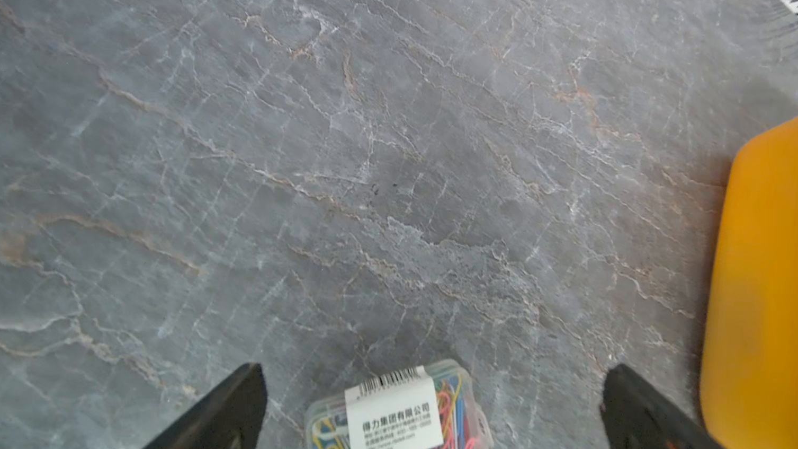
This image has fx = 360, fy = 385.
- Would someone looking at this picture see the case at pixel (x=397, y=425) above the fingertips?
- No.
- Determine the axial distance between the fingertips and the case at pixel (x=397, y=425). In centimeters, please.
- About 2.2 cm.
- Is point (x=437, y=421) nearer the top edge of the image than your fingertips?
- No.
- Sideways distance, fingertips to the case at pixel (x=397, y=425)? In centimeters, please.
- It's 1.5 cm to the left.
